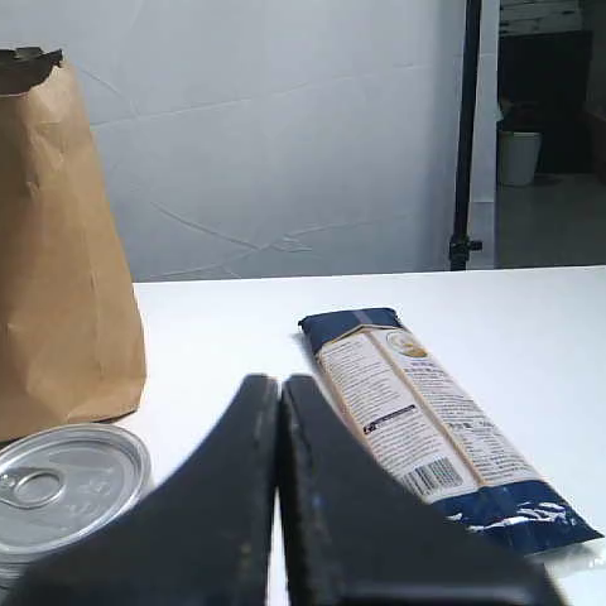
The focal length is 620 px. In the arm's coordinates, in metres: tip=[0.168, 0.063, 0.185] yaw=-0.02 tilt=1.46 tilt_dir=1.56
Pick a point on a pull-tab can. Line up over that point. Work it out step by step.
Pull-tab can: at (51, 489)
Spot straight below the gripper: below the image
Error right in the image ≈ -0.098 m
Error up in the image ≈ 0.101 m
Image right, in the arm's axes = (cos(yaw), sin(yaw)) = (cos(-0.02), sin(-0.02)) = (1.000, -0.020)
Image up, in the arm's axes = (-sin(yaw), cos(yaw)) = (0.020, 1.000)
Move = error right * image right + error up * image up = -0.098 * (1.000, -0.020) + 0.101 * (0.020, 1.000) = (-0.096, 0.103) m
Goal = tip + move = (0.168, 0.063) + (-0.096, 0.103) = (0.072, 0.166) m
Distance to move = sqrt((-0.096)^2 + 0.103^2) = 0.141 m
Lined up to begin with (within 0.02 m)? 0.141 >= 0.02, so no
